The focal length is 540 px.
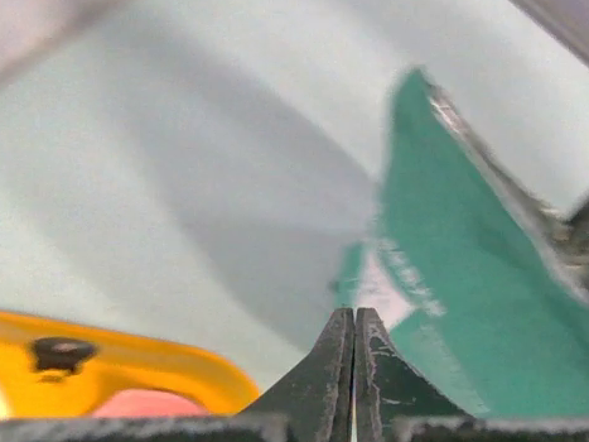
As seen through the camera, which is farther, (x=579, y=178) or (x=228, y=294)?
(x=579, y=178)

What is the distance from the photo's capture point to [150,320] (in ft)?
1.703

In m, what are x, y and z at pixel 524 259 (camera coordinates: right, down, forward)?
(0.087, 0.015, 0.197)

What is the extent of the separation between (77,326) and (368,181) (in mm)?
313

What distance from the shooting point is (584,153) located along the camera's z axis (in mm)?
595

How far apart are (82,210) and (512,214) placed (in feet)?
1.508

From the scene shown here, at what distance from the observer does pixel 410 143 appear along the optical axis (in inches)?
8.52

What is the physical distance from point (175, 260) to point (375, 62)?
0.313 m

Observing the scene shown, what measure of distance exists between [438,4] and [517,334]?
54.6 centimetres

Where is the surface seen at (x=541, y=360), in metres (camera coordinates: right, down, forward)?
(0.101, 0.057, 0.209)

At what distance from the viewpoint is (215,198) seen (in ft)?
1.841

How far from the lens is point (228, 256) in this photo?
54.1 centimetres

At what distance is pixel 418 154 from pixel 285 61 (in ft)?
1.423

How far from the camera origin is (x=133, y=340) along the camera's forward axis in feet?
1.661

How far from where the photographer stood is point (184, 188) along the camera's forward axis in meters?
0.564

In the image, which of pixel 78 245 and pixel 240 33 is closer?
pixel 78 245

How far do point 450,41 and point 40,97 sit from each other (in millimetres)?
453

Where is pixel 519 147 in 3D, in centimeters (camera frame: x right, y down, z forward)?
(25.5, -8.4, 59.4)

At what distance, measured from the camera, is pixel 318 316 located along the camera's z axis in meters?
0.523

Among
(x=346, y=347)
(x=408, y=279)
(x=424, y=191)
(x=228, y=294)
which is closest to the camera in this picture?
(x=346, y=347)

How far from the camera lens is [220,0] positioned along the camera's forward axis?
2.110 ft

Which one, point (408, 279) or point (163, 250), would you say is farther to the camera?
point (163, 250)

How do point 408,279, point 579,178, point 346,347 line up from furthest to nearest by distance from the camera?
point 579,178
point 408,279
point 346,347
